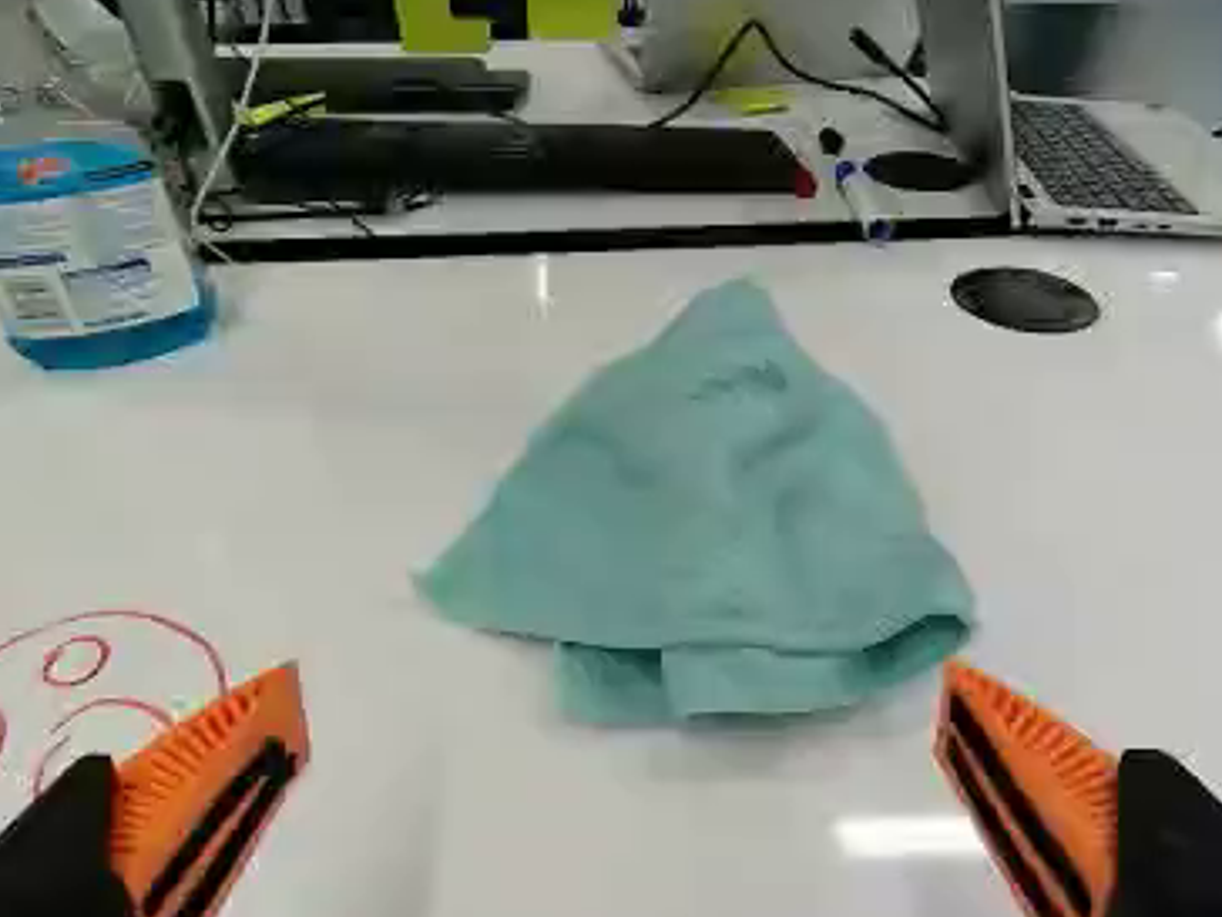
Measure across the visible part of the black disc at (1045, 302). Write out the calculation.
Physical size ~ 9.1 cm
Endpoints: (951, 290), (1097, 309)
Apparent size = sqrt((1097 - 951)**2 + (309 - 290)**2) = 147 px
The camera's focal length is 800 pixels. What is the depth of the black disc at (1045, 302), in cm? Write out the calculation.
Depth = focal length * physical size / apparent size = 800 * 9.1 / 147 = 49.5 cm
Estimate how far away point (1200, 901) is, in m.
0.106
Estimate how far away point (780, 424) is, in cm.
34.1
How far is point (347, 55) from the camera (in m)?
0.948
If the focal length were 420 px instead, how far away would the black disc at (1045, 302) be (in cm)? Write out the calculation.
Depth = focal length * physical size / apparent size = 420 * 9.1 / 147 = 26.0 cm
